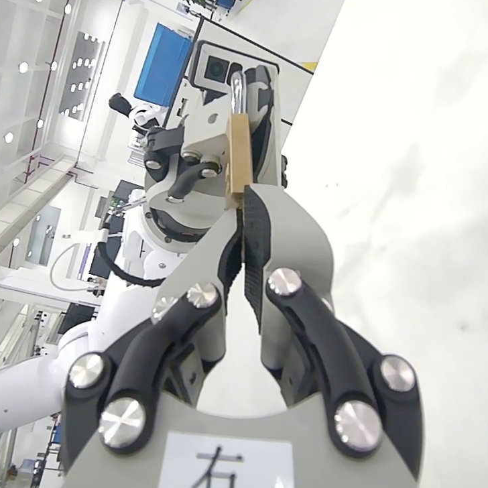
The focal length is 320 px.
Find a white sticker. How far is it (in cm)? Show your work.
Position in the image: (210, 476)
Endpoints: (161, 472), (294, 483)
Span in the image = √((294 - 161)² + (483 - 472)²) = 133 px
Physical span ≈ 2.4 cm
Depth = focal length · physical span / span in the image = 320 · 2.4 / 133 = 5.8 cm
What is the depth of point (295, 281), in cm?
8.3
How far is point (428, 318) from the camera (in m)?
0.246
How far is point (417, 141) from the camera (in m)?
0.308
